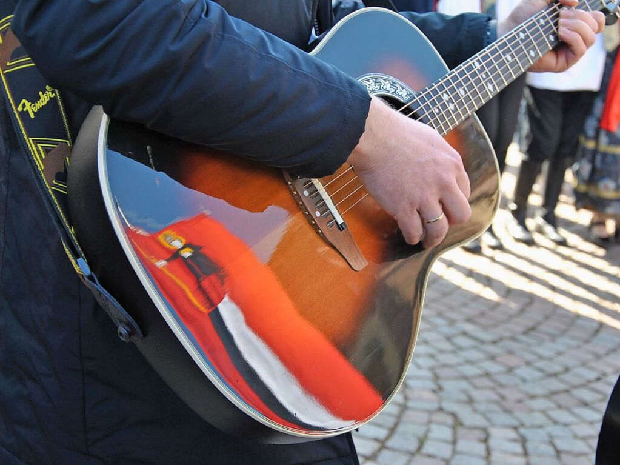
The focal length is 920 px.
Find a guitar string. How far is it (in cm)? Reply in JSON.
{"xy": [473, 81], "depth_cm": 140.5}
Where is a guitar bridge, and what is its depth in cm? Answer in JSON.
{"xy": [325, 217], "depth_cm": 120.5}
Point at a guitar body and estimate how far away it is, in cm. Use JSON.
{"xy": [267, 260], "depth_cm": 113.2}
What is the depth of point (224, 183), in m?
1.110
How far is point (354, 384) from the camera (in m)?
1.175
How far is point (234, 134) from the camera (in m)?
1.032
